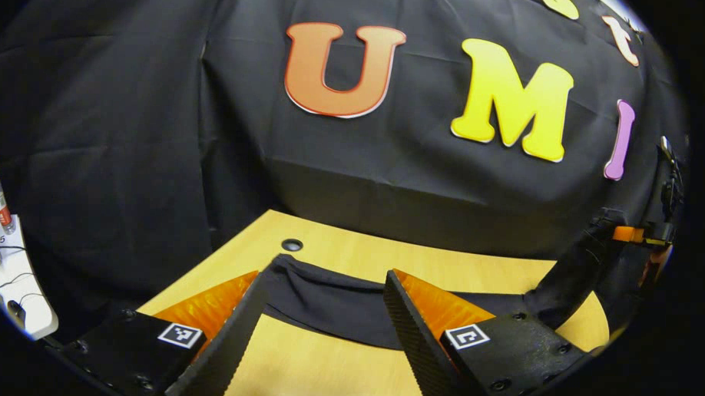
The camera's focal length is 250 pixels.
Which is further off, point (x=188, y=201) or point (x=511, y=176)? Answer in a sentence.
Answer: As for point (x=188, y=201) and point (x=511, y=176), the farther away is point (x=188, y=201).
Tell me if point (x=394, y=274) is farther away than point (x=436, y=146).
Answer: No
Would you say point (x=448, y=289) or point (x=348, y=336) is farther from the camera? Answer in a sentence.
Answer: Measured from the camera, the farther of point (x=448, y=289) and point (x=348, y=336) is point (x=448, y=289).
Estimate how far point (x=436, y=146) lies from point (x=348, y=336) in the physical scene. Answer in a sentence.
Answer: The straight-line distance between point (x=348, y=336) and point (x=436, y=146) is 0.491 m.
